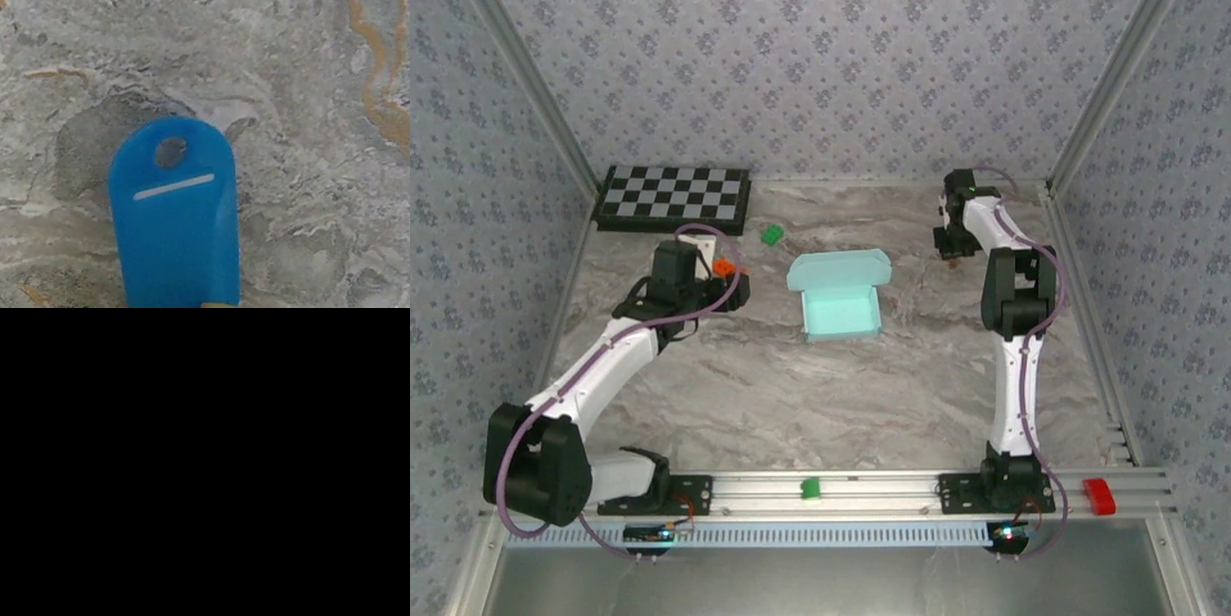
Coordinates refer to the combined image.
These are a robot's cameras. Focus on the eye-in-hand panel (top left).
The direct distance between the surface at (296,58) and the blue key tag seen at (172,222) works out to 37 mm.
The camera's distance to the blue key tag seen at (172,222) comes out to 82 mm.
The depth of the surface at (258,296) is 99 mm.
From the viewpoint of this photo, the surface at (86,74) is 82 mm away.
